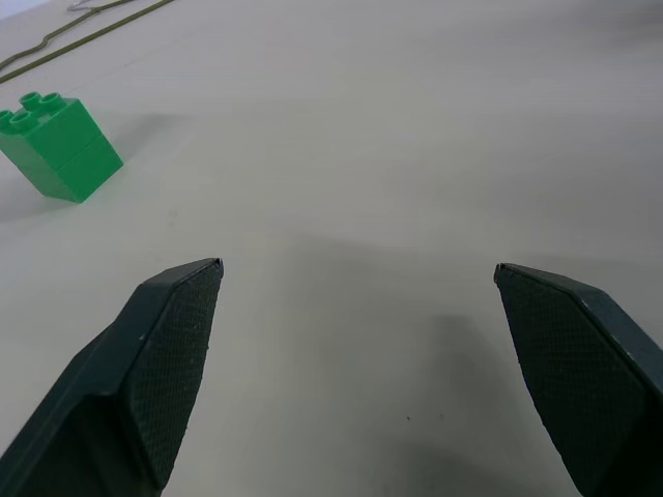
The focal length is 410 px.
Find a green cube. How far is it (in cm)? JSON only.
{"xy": [60, 143], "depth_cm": 20.0}
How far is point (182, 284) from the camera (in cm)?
7.6
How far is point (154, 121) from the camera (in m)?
0.259
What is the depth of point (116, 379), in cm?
5.7
